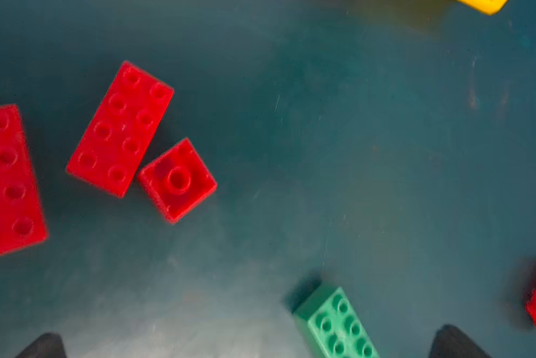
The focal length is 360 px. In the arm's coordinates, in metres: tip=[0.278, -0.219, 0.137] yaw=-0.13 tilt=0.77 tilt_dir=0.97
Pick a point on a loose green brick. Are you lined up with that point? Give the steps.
Loose green brick: pixel (341, 343)
Where the gripper would land, going straight down: (151, 270)
Error right in the picture ≈ 0.118 m
Error up in the picture ≈ -0.045 m
Picture right, in the arm's axes = (cos(yaw), sin(yaw)) = (cos(-0.13), sin(-0.13)) = (0.992, -0.130)
Picture up, in the arm's axes = (-sin(yaw), cos(yaw)) = (0.130, 0.992)
Move = error right × picture right + error up × picture up = 0.118 × (0.992, -0.130) + (-0.045) × (0.130, 0.992) = (0.111, -0.060) m
New position = tip + move = (0.278, -0.219) + (0.111, -0.060) = (0.389, -0.279) m
Length of the move = √(0.111² + (-0.060)²) = 0.126 m
Lined up (within 0.02 m)? 0.126 ≥ 0.02, so no
